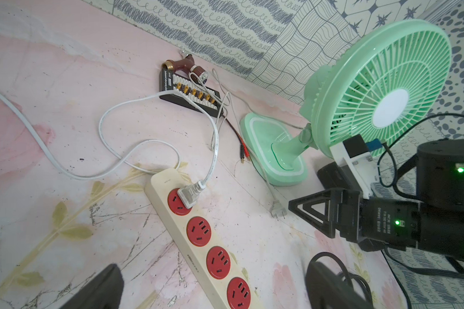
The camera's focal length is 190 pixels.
Operator: If the green fan is going to bump into the plug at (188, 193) by moving sideways, it has to move which way in the picture, right or left?
a. right
b. left
Robot: b
Operator: Reading the image line by line, starting at the top like a page of text, which of the power strip or the plug comes later?
a. the plug
b. the power strip
Robot: b
Operator: In standard image coordinates, is the x value of the green fan greater than half the image width?
a. no
b. yes
Robot: b
Operator: Calling sorted(objects, key=lambda o: o.y) on pixel coordinates with y pointing down, which is last, the plug or the power strip?
a. the plug
b. the power strip
Robot: b
